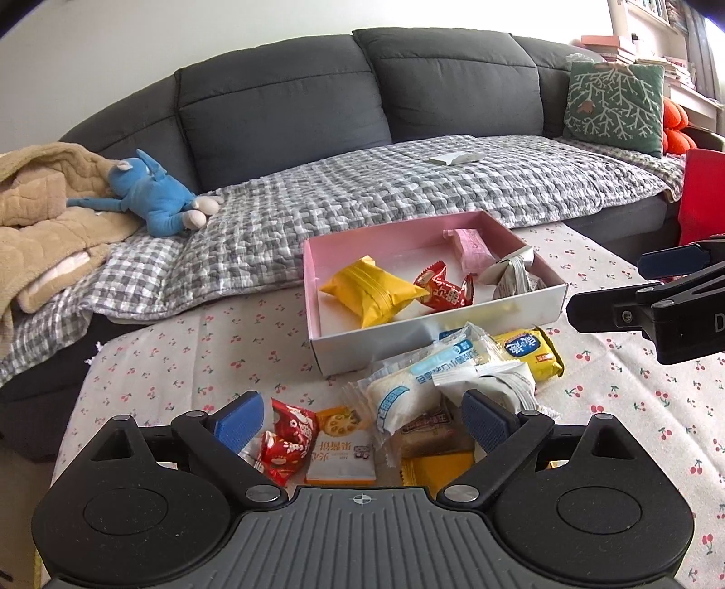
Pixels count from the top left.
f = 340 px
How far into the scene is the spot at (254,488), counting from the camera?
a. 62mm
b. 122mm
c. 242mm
a
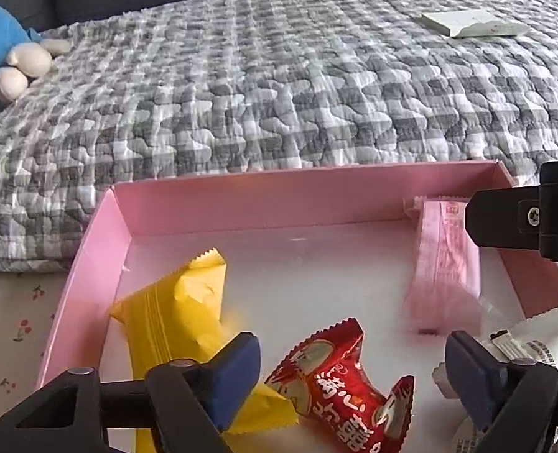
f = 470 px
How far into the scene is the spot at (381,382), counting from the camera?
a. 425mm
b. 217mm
b
